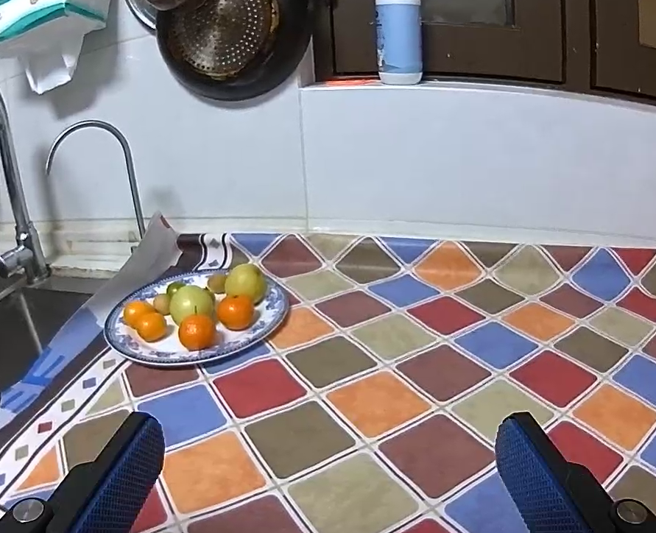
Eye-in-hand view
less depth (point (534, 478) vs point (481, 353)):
point (534, 478)
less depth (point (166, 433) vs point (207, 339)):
point (166, 433)
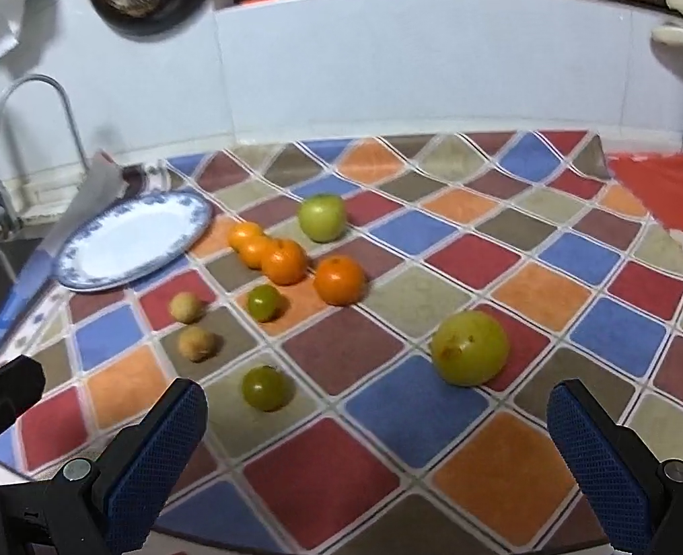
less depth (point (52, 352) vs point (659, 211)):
point (52, 352)
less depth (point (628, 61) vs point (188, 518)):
point (188, 518)
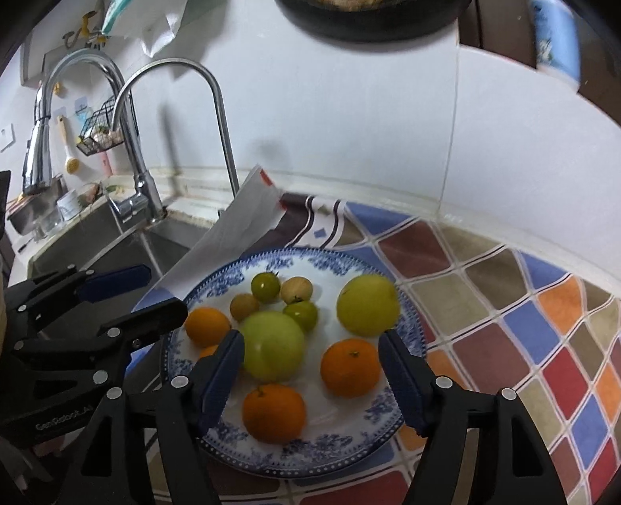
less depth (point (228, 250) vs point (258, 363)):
point (258, 363)
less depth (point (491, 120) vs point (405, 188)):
point (491, 120)
